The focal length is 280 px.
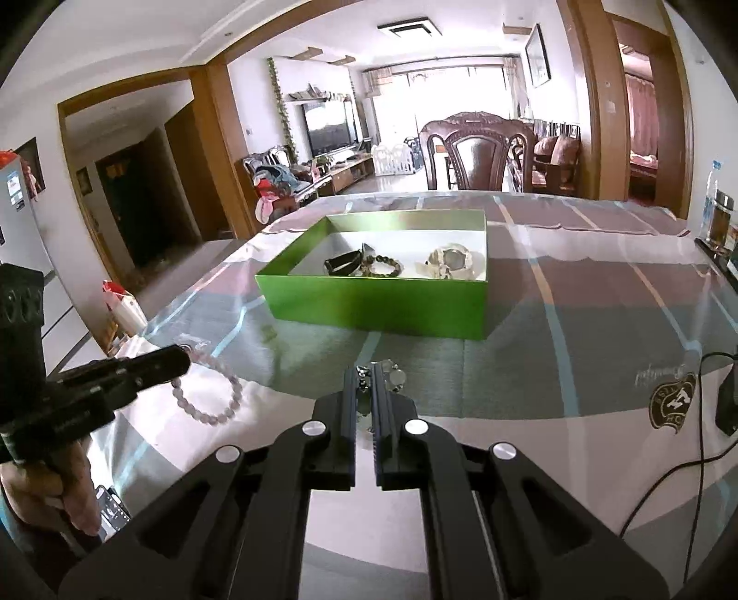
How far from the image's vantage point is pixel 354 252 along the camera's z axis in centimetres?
46.5

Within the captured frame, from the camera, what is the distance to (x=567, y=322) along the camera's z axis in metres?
0.268

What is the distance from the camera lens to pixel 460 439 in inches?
7.86

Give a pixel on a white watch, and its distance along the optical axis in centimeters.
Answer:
(450, 261), 38.1 centimeters

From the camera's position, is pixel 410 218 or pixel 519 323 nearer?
pixel 519 323

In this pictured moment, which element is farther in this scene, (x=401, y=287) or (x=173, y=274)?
(x=173, y=274)

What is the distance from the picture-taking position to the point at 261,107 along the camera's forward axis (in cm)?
300.5

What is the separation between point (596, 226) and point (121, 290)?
289.9cm

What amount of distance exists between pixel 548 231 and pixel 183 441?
644 millimetres

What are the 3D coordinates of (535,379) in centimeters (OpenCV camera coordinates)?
(16.0, 7.4, 22.5)

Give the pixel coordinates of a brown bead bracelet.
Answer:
(383, 267)

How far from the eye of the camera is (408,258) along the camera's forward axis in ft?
1.480

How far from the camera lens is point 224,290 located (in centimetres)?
50.0

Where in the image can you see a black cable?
(700, 431)

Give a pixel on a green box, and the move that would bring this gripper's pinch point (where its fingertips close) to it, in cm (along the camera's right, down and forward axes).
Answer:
(378, 309), offset (1.4, -2.6, 17.5)

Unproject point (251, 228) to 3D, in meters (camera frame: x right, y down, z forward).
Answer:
(-1.405, -0.886, 3.238)

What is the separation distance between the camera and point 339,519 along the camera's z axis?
6.40 inches

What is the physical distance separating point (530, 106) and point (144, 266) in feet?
23.850

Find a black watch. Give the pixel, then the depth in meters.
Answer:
(344, 263), 0.459 meters

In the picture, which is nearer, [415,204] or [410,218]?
[410,218]

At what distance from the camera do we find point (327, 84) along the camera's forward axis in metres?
4.010

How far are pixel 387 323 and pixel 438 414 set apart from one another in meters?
0.120
